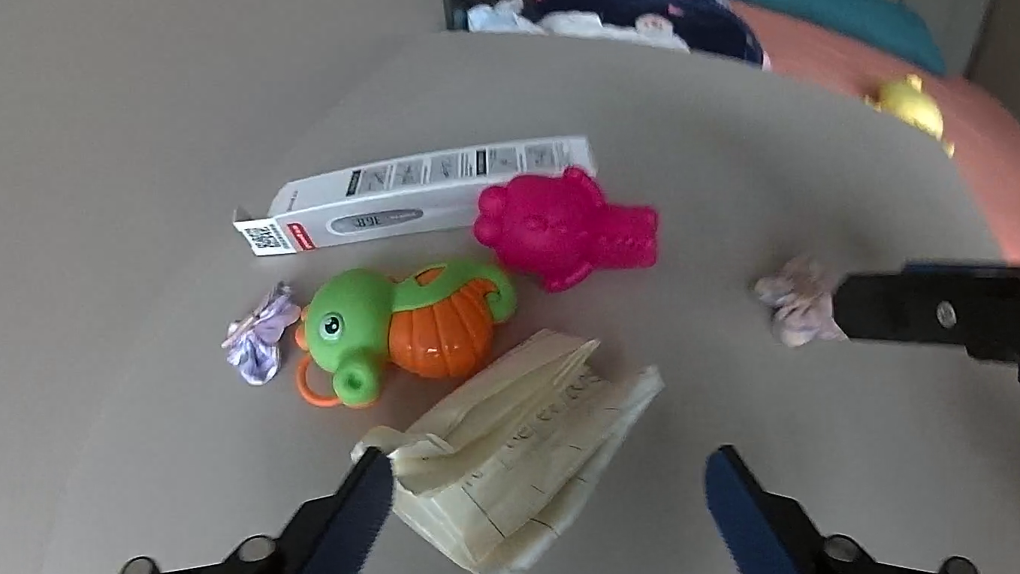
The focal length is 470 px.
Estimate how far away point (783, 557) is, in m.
0.067
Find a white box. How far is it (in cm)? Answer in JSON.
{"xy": [413, 187], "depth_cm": 17.7}
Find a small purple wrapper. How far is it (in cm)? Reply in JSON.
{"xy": [257, 336], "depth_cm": 15.2}
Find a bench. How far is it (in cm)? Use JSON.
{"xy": [700, 165], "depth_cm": 22.9}
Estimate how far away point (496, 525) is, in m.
0.114
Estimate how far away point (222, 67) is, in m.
0.177
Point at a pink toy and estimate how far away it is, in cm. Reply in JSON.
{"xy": [565, 225], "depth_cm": 15.6}
